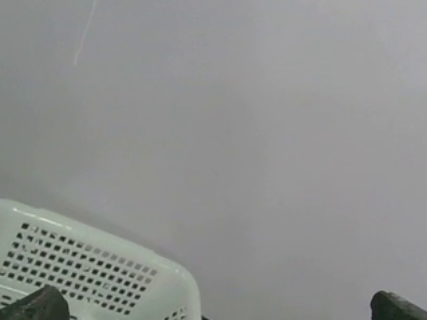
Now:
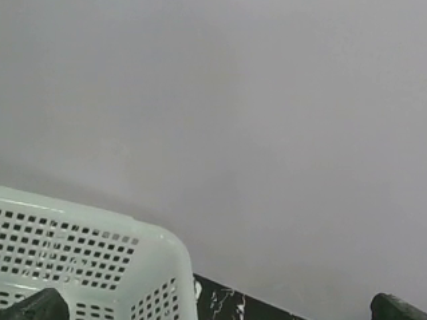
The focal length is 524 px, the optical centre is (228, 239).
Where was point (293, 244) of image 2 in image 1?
[287, 292]
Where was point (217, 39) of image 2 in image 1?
[245, 112]
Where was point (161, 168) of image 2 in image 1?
[182, 213]
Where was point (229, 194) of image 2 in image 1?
[237, 242]
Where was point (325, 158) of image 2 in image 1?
[321, 218]
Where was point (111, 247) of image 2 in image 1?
[132, 275]
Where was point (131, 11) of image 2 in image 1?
[180, 84]
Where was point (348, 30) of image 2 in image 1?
[348, 116]
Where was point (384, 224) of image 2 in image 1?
[366, 280]
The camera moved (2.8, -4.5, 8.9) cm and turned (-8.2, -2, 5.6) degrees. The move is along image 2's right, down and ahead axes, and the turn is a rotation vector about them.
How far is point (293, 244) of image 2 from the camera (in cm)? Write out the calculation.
Same point in image 1: (287, 292)
Lens distortion: small
With the camera's turn undone = (287, 292) rotated by (8.2, 2, -5.6) degrees = (307, 210)
Parallax in y = 210 - 244 = -34 px
Pixels from centre = 210 - 239 = -29 px
Depth = (focal length · move down - pixels from centre · move ahead) / parallax = (524 · (-4.5) - (-29) · 8.9) / (-34) = (-2358 - (-258.1)) / (-34) = -2099.9 / (-34) = 61.8 cm
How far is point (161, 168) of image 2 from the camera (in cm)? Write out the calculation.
Same point in image 1: (182, 213)
Lens distortion: small
With the camera's turn undone = (182, 213) rotated by (8.2, 2, -5.6) degrees = (194, 141)
Parallax in x = 194 - 161 = 33 px
Pixels from centre = 194 - 228 = -34 px
Depth = (focal length · move right - pixels from centre · move ahead) / parallax = (524 · 2.8 - (-34) · 8.9) / 33 = (1467.2 - (-302.6)) / 33 = 1769.8 / 33 = 53.6 cm
